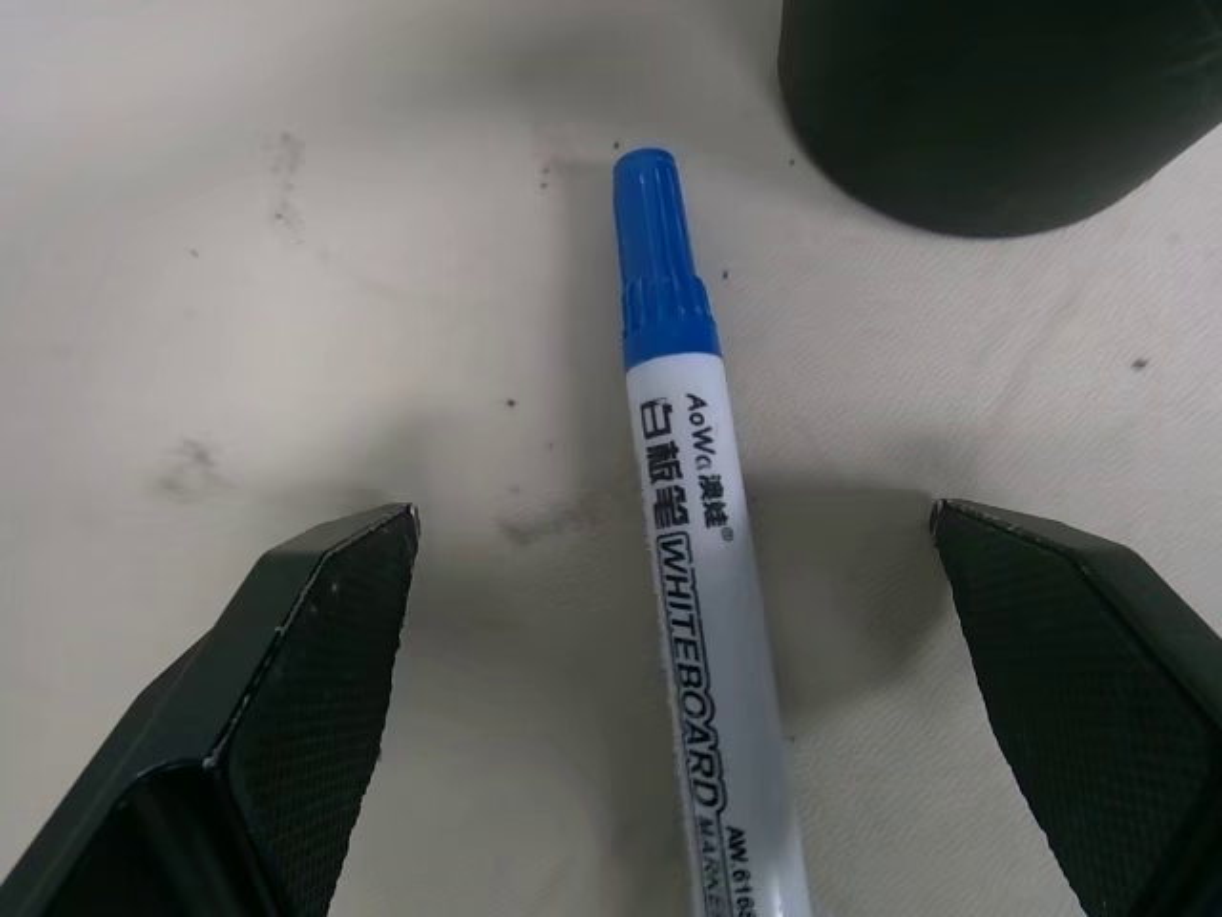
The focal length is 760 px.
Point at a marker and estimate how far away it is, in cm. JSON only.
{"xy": [739, 826], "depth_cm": 9.0}
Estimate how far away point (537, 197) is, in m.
0.125
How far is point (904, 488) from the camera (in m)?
0.109
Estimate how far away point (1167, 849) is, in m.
0.060
